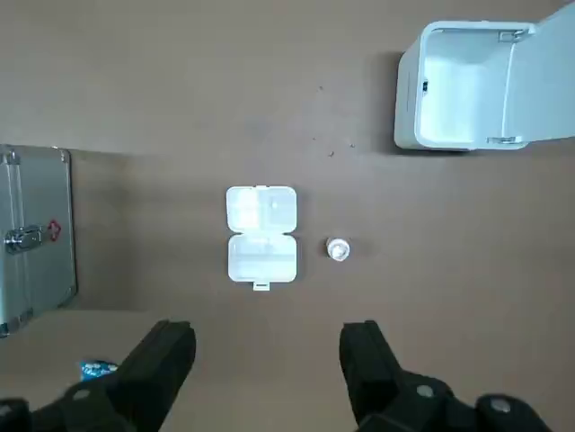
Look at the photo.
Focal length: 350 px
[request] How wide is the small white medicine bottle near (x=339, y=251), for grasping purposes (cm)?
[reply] 3.6 cm.
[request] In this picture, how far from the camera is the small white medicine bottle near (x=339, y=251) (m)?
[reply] 0.530 m.
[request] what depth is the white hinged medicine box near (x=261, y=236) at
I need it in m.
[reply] 0.562 m.
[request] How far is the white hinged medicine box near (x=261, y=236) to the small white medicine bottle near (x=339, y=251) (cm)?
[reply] 12.6 cm.
